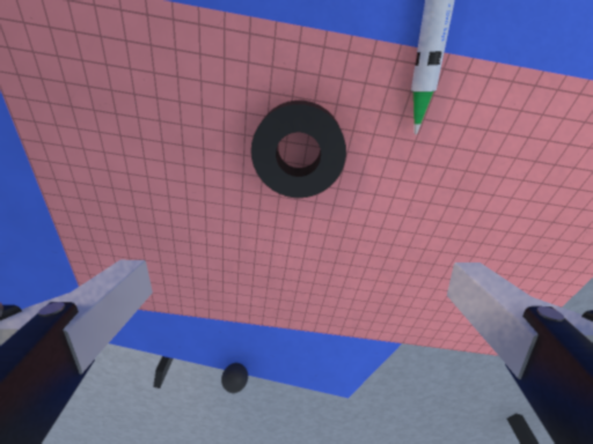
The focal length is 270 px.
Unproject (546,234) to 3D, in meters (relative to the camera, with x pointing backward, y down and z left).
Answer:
(-0.237, 0.011, -0.221)

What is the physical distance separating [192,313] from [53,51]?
262 mm

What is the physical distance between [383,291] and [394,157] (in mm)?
147

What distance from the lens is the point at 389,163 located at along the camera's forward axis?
0.683 ft

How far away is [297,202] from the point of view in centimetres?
23.0

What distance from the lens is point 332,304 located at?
296 millimetres

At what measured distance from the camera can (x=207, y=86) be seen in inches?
7.24

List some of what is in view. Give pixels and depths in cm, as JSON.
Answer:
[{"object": "ball", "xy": [234, 378], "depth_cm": 33.7}, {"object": "marker", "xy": [430, 54], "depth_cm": 15.7}]

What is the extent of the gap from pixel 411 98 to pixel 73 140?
0.254 metres

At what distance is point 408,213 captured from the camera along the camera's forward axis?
231 millimetres

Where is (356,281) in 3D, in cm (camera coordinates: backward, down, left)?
(-27.6, 6.2, -6.2)

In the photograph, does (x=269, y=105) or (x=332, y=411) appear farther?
(x=332, y=411)

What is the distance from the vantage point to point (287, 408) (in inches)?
93.73

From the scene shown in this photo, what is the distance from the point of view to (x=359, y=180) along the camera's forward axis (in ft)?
0.712

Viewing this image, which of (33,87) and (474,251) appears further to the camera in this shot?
(474,251)

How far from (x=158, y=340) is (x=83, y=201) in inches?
7.96

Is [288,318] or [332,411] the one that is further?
[332,411]

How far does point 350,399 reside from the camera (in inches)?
88.66
